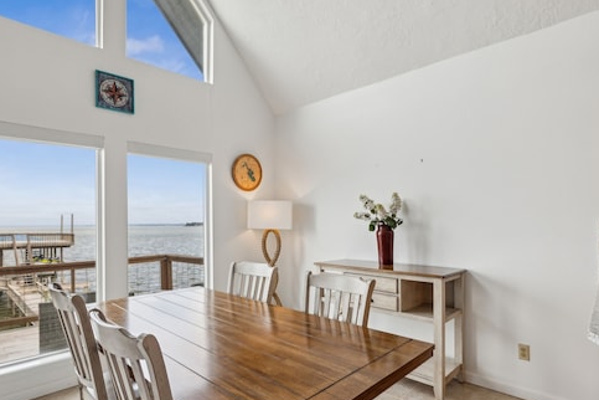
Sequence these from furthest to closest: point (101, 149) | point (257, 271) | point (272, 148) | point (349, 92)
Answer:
point (272, 148) → point (349, 92) → point (101, 149) → point (257, 271)

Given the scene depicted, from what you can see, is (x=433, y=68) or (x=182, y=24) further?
(x=182, y=24)

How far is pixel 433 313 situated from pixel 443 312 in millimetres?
133

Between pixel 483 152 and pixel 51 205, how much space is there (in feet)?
11.1

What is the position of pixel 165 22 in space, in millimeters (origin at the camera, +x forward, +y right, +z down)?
(3593, -1319, -1720)

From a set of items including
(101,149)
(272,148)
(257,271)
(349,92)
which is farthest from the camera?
(272,148)

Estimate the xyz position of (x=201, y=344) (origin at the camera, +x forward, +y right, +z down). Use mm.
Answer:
(1454, -416, 613)

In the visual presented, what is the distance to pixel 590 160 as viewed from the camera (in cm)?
230

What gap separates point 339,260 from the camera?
11.4 ft

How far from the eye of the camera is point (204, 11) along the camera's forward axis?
3852 millimetres

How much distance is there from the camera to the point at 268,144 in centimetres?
431

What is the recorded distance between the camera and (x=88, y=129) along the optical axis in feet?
9.46

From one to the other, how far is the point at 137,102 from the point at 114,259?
138 centimetres

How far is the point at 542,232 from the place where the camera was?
2.44 metres

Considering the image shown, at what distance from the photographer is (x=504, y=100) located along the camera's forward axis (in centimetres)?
268

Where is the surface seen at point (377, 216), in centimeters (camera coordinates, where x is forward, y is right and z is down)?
(309, 67, 15)

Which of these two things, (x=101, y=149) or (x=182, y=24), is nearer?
(x=101, y=149)

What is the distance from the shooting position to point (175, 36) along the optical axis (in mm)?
3636

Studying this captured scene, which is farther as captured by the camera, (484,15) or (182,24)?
(182,24)

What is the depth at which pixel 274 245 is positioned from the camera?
4.21 metres

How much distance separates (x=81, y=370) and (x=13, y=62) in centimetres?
224

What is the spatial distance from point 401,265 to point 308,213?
1.26 m

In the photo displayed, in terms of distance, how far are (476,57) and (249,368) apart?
2.78 m
